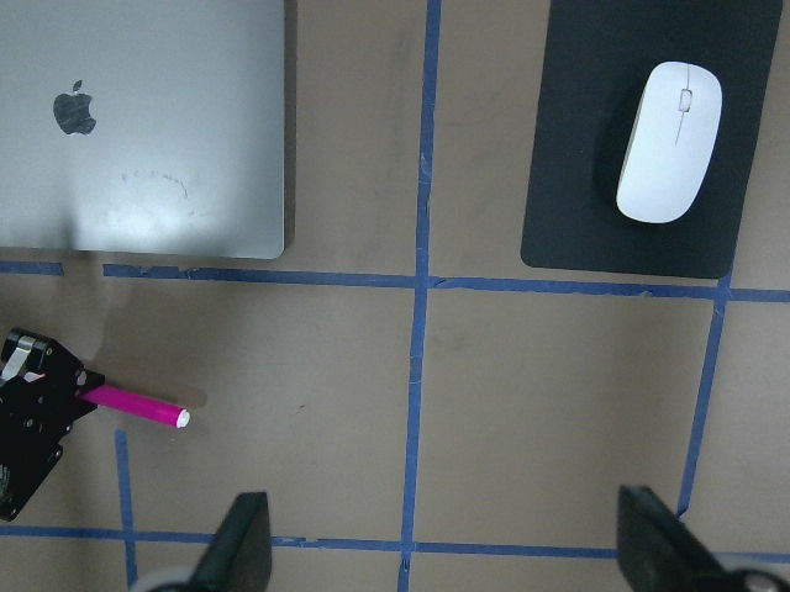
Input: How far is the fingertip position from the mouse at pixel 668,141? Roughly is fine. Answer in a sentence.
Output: The straight-line distance between the gripper tips and the mouse at pixel 668,141 is 34 centimetres.
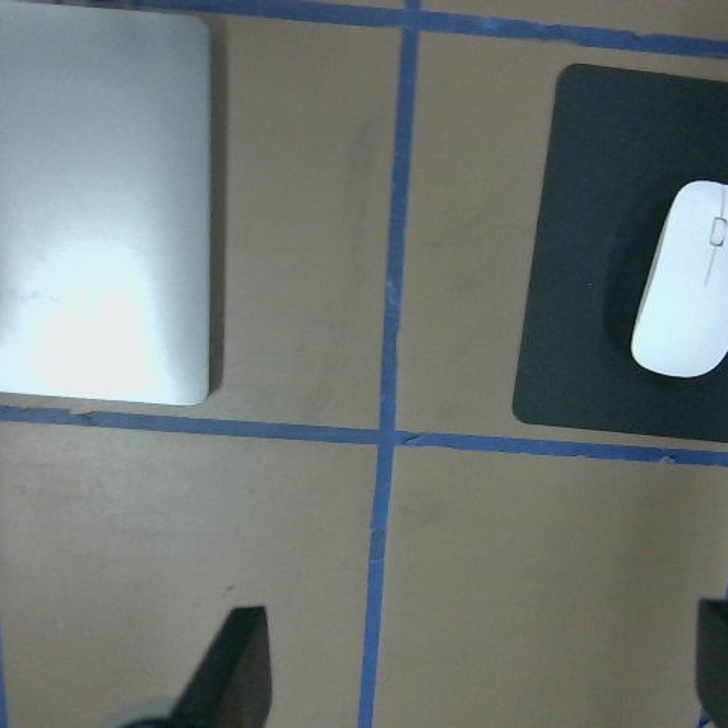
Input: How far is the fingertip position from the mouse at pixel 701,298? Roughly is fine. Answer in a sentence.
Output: The straight-line distance between the gripper tips and the mouse at pixel 701,298 is 29 centimetres.
